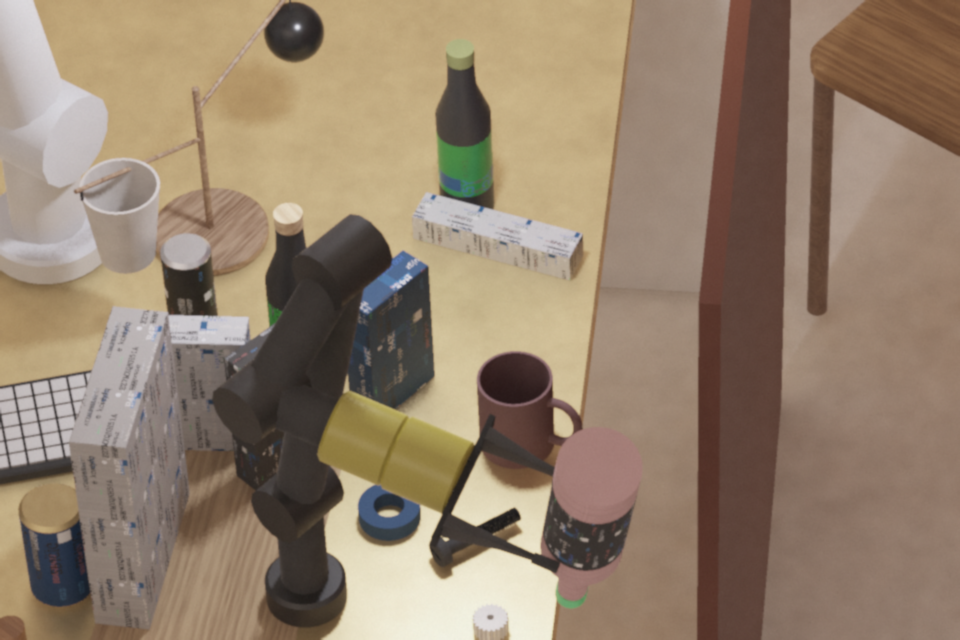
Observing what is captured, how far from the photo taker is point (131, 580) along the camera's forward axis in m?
4.39

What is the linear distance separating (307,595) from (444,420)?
30.0cm

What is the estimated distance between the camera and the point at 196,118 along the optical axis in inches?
184.96

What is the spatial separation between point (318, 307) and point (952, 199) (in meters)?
2.26

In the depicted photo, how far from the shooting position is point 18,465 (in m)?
4.58

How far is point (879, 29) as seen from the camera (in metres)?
5.69

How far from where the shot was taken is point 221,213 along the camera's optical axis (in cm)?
483.3

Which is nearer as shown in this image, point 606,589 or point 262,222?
point 262,222

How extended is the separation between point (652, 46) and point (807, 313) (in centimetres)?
49.8

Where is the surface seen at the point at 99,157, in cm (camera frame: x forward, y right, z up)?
(492.1, -42.3, 18.1)

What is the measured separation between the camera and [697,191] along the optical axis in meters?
5.87

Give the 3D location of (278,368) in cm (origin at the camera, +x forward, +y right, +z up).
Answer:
(402.6, -18.3, -4.4)

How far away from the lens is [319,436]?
4028mm

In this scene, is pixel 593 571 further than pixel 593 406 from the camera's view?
No

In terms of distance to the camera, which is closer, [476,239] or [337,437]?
[337,437]

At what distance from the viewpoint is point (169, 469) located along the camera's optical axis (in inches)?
175.40

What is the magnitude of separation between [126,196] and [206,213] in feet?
0.52

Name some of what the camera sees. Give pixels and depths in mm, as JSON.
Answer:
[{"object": "can", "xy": [188, 276], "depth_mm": 4619}, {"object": "bottle", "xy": [590, 509], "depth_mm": 3874}]
